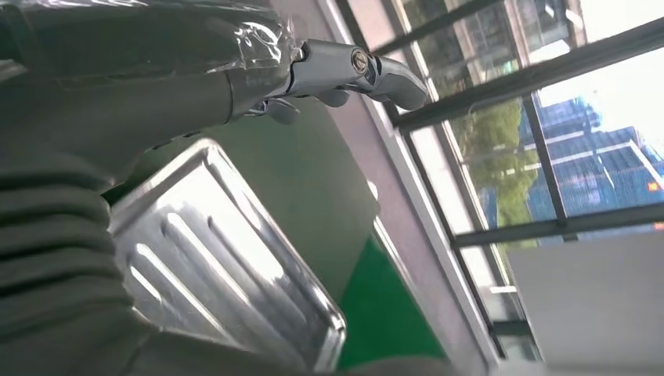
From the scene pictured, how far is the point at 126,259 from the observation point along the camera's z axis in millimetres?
285

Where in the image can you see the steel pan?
[227, 274]

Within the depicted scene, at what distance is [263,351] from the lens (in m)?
0.38
